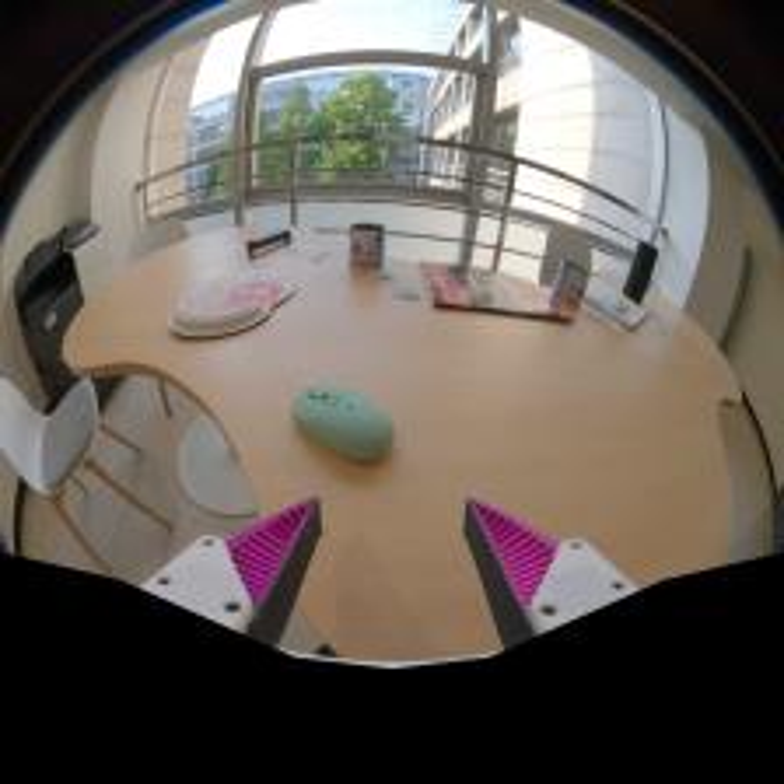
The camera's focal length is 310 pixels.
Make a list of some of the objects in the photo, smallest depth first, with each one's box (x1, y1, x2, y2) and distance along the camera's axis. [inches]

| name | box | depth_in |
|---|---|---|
| green computer mouse | [290, 385, 396, 462] | 10.1 |
| pink white mouse pad | [168, 270, 294, 336] | 17.1 |
| printed mug | [350, 224, 385, 270] | 20.7 |
| red magazine | [420, 262, 574, 322] | 20.9 |
| black stapler | [245, 228, 290, 259] | 26.0 |
| white chair | [539, 224, 592, 287] | 50.9 |

